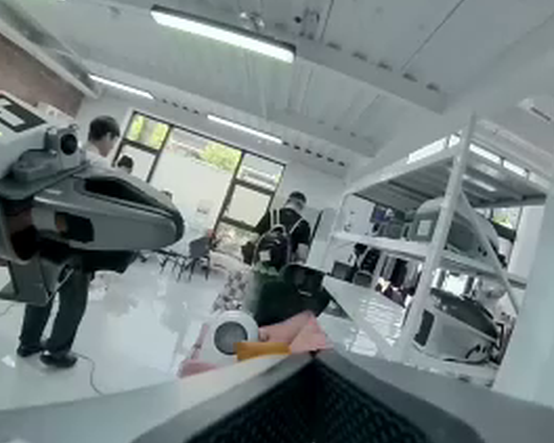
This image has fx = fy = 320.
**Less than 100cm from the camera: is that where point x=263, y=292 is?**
Nope.

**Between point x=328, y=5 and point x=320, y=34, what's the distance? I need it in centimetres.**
They're about 41.2cm apart.

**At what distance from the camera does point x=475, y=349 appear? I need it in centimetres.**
Estimated at 120.3cm.

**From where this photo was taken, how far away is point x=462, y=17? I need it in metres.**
That's 1.656m.

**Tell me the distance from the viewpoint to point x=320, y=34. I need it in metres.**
The camera is 2.524m from point x=320, y=34.

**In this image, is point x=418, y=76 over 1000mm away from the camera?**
Yep.

